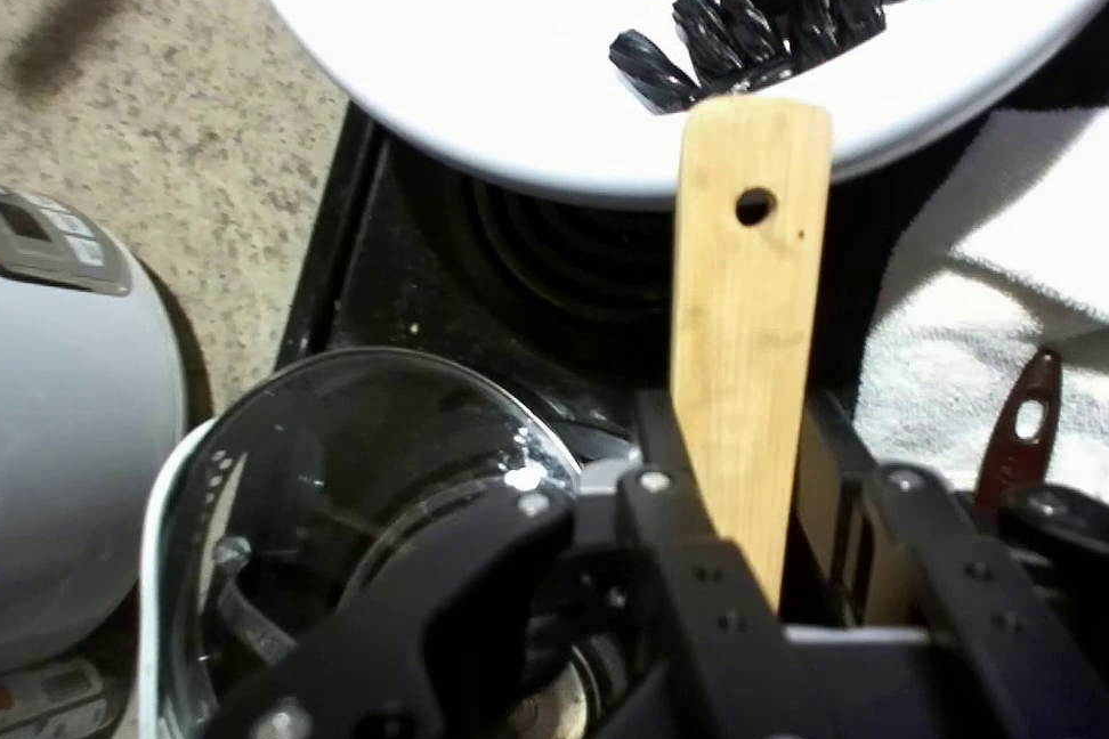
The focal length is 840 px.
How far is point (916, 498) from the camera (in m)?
0.122
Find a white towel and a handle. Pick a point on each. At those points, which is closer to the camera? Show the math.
White towel: at (1100, 244), depth ≈ 23.9 cm
Handle: at (755, 138), depth ≈ 14.1 cm
Comparison: 14.1 < 23.9
Answer: handle
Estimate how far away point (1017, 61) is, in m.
0.192
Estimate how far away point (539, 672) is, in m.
0.121
